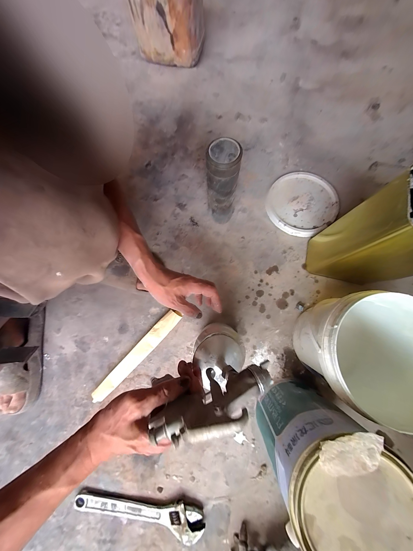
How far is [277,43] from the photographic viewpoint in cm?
67.4

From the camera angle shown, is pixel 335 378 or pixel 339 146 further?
pixel 339 146

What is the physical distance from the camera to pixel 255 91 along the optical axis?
0.684 m

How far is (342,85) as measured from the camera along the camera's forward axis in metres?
0.632

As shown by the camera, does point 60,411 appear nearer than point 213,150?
No

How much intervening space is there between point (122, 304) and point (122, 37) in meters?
1.148

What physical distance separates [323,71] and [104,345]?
3.803 feet

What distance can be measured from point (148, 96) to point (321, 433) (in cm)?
108.9

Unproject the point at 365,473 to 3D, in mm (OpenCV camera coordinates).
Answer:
(197, 246, 220)

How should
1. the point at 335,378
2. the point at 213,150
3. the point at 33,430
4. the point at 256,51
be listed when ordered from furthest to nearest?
the point at 256,51
the point at 33,430
the point at 213,150
the point at 335,378

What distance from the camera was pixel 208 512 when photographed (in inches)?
15.91

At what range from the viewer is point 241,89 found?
0.702 meters

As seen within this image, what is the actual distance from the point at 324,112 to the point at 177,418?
0.963 meters

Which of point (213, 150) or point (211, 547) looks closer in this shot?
point (213, 150)

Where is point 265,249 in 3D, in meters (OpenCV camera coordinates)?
(0.167, -0.075, 0.506)

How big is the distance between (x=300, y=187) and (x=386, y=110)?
1.431ft

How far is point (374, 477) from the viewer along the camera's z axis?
0.729 ft

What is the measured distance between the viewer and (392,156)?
1.826 feet

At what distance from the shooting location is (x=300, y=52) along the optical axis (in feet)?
2.099

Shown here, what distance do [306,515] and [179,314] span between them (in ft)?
1.204

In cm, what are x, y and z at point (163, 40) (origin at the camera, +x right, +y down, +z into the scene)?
(-14.9, -81.2, 61.4)

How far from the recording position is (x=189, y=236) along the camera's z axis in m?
0.525

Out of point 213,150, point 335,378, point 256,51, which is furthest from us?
point 256,51
